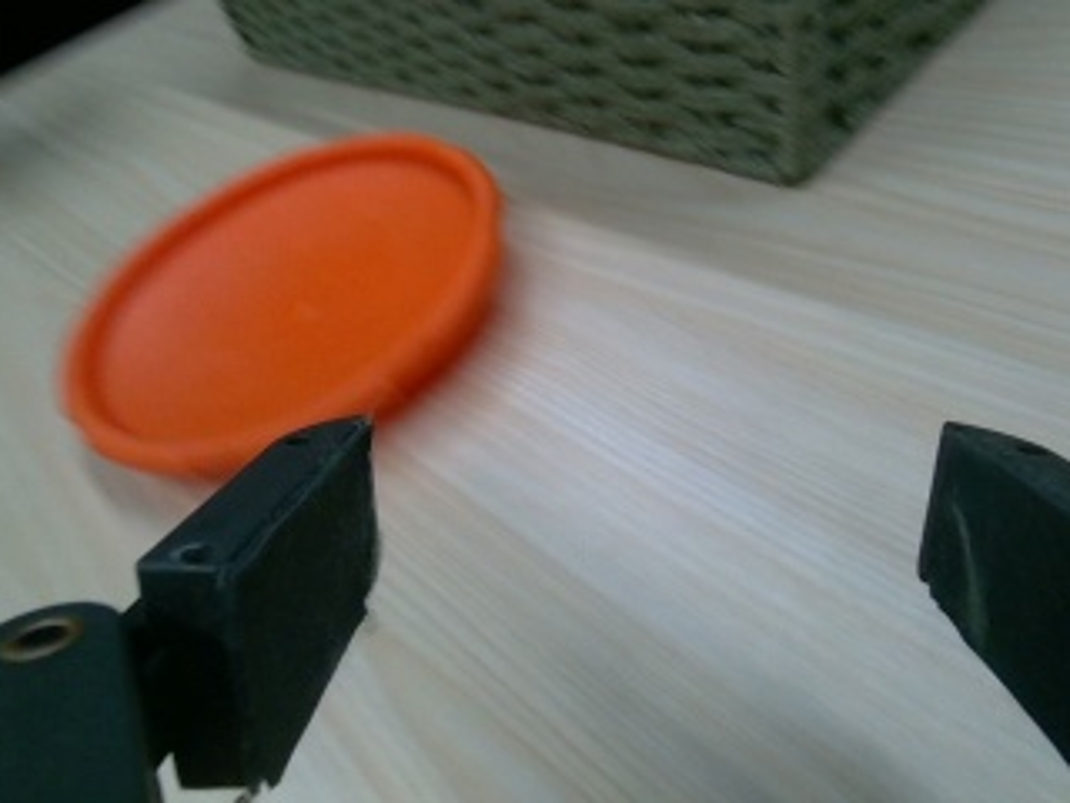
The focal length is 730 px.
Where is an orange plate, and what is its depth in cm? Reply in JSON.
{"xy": [289, 309], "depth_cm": 24.6}
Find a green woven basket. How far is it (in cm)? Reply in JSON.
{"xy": [733, 85], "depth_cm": 22.1}
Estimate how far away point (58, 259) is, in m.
0.330
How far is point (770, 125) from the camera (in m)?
0.221
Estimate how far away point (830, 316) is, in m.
0.193
